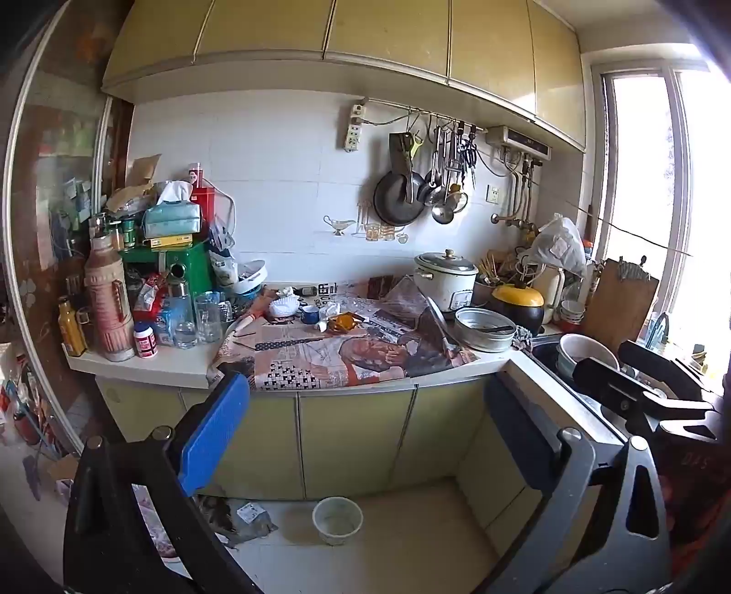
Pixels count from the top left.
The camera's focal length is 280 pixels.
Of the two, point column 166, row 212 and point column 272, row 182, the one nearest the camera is point column 166, row 212.
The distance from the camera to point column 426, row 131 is 99cm.
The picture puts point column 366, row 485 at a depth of 92cm.
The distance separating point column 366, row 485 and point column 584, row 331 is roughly 109cm.
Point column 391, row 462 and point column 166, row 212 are 113cm apart.
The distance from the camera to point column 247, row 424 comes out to 67cm.
